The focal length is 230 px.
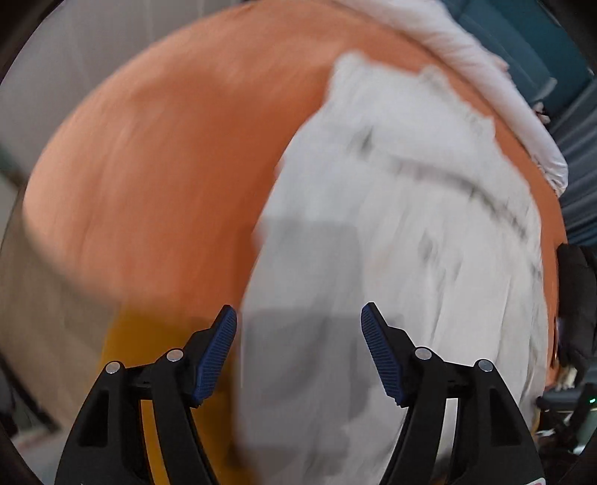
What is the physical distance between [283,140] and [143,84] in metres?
0.228

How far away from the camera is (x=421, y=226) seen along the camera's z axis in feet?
0.622

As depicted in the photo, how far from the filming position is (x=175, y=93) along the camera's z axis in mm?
205

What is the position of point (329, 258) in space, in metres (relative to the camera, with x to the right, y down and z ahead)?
(0.023, 0.007, 0.175)

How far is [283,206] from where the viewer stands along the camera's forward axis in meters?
0.186

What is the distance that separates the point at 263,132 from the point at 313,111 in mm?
77

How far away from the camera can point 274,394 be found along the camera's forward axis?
139mm

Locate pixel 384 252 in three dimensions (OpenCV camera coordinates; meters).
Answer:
(0.070, 0.002, 0.180)

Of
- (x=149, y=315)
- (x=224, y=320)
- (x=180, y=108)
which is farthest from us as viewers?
(x=180, y=108)

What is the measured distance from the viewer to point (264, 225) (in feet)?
0.598

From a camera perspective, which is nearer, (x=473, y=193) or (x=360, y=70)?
(x=473, y=193)

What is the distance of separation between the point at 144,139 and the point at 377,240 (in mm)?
249

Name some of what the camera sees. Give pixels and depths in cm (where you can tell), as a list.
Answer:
- large pale grey garment [391,224]: 18.7 cm
- white duvet [484,74]
- orange bed cover [168,149]: 18.4 cm

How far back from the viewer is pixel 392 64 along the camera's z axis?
14.67 inches

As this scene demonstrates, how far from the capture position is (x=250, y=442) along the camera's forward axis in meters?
0.124

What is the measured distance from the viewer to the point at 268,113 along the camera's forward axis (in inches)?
8.94

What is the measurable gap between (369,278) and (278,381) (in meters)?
0.103

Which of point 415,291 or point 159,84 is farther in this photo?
point 159,84
